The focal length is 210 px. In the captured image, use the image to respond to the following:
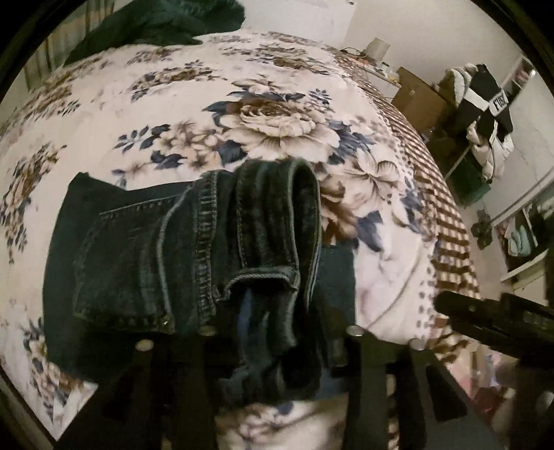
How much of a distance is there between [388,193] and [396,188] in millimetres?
32

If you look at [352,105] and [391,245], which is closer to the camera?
[391,245]

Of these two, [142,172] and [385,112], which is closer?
[142,172]

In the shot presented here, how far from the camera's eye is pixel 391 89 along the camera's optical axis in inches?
43.36

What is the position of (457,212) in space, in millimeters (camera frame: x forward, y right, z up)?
(338, 400, 47)

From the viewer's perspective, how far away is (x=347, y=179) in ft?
0.902

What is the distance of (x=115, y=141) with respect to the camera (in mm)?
225

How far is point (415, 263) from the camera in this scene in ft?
0.786

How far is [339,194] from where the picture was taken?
25.9cm

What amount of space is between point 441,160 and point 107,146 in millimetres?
2101

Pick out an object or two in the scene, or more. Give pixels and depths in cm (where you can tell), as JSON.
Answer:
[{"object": "bed", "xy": [277, 87], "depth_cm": 37.6}, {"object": "cream blanket", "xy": [284, 122], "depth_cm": 30.6}, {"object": "jeans", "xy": [194, 249]}]

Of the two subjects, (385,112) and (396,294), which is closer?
(396,294)

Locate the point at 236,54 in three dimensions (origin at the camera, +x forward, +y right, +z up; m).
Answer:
(0.472, -0.125, 0.560)

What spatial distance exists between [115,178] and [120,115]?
0.177m

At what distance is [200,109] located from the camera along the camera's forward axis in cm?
29.0

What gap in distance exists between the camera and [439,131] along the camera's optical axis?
1177 millimetres

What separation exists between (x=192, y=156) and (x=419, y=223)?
344 mm

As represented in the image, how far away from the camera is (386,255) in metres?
0.234
